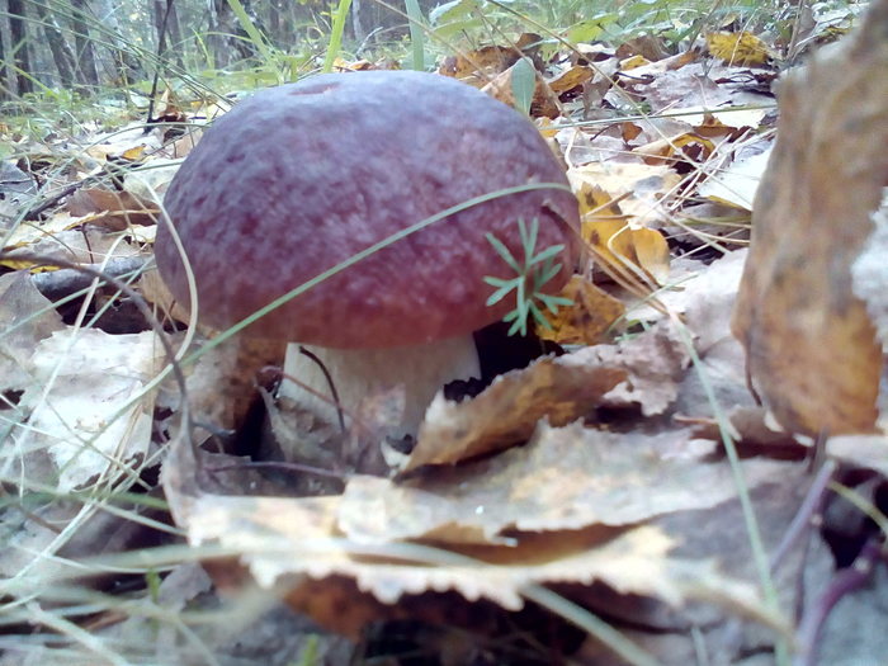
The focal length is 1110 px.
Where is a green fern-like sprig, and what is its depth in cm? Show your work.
Location: (527, 279)
Edges: (523, 220), (527, 333)
Size in the image = √((527 - 523)² + (333 - 220)²) = 113 px
Physical size ≈ 2.3 cm
Depth = focal length × physical size / size in the image = 1110 × 2.3 / 113 = 22.6 cm
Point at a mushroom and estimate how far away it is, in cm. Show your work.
Location: (349, 204)
Edges: (155, 246), (574, 204)
Size in the image = √((574 - 155)² + (246 - 204)²) = 421 px
Physical size ≈ 8.2 cm
Depth = focal length × physical size / size in the image = 1110 × 8.2 / 421 = 21.6 cm
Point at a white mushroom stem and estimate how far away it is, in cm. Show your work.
Location: (378, 376)
Edges: (282, 386), (477, 368)
Size in the image = √((477 - 282)² + (386 - 368)²) = 196 px
Physical size ≈ 4.3 cm
Depth = focal length × physical size / size in the image = 1110 × 4.3 / 196 = 24.4 cm
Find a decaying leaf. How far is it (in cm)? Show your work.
Location: (547, 489)
Edges: (341, 515), (779, 466)
Size in the image = √((779 - 341)² + (515 - 466)²) = 441 px
Physical size ≈ 7.3 cm
Depth = focal length × physical size / size in the image = 1110 × 7.3 / 441 = 18.4 cm
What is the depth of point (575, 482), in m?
0.186
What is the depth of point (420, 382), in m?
0.241
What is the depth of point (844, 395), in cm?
17.6
